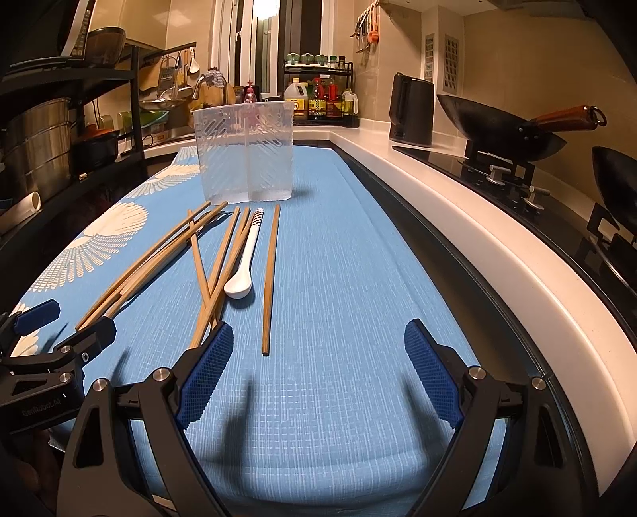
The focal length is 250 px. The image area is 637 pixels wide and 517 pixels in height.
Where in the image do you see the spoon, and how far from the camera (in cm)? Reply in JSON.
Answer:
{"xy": [245, 271], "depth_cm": 20.8}

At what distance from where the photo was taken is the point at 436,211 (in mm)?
262

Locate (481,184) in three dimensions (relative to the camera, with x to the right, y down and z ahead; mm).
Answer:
(269, -127, 323)

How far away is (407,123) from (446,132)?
0.384 m

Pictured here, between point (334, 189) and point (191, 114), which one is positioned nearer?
point (334, 189)

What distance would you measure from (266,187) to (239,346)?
0.270 m

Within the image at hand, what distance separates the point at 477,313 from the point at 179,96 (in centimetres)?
164.6

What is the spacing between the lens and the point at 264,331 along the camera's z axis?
6.39 inches

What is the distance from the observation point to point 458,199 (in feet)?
0.839

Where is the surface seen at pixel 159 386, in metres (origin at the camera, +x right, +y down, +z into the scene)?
(-0.052, 0.041, 0.060)

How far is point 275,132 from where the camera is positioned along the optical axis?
0.312m

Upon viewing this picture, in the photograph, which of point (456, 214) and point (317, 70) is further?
point (317, 70)

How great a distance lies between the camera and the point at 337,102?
3.803ft

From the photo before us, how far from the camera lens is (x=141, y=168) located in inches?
31.06

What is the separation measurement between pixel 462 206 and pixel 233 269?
24.8cm

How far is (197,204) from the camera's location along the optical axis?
1.165ft

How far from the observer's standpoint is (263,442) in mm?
100

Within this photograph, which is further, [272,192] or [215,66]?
[215,66]
